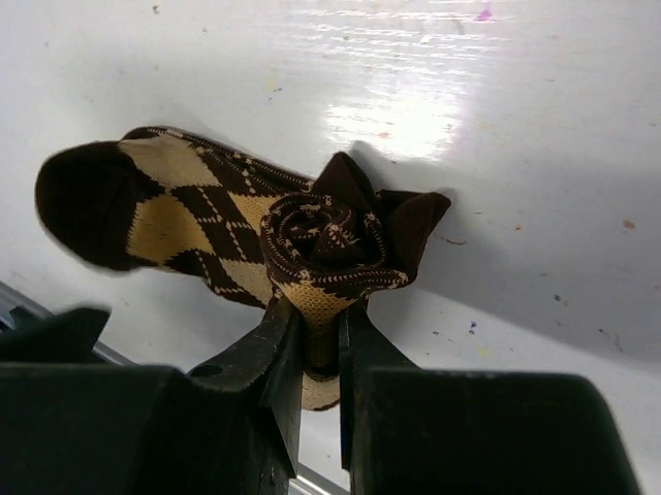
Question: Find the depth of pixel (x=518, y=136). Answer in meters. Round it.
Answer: 0.11 m

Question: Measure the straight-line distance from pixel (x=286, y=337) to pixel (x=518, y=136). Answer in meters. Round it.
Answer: 0.08 m

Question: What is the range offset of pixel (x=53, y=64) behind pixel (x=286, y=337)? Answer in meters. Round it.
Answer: 0.11 m

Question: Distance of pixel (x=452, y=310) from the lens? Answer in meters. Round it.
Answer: 0.15 m

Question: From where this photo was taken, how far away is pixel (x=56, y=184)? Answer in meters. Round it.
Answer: 0.17 m

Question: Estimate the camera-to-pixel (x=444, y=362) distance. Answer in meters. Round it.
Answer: 0.17 m

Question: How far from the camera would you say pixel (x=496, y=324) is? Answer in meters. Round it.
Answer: 0.15 m

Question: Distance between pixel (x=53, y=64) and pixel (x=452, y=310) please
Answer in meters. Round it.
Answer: 0.23 m

